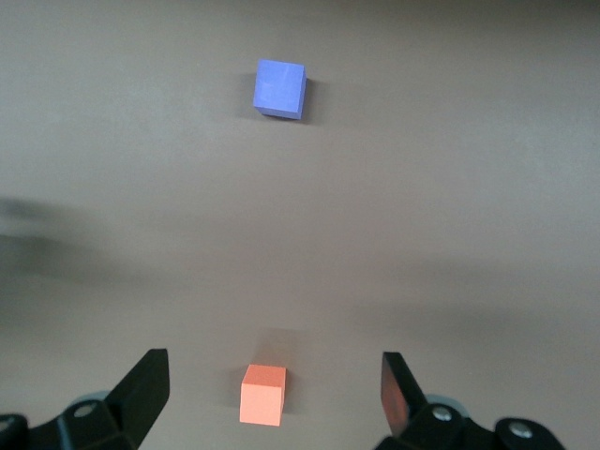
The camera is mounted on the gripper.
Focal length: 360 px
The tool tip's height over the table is 39.3 cm.
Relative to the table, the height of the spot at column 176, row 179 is 0.0 cm.
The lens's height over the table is 54.6 cm.
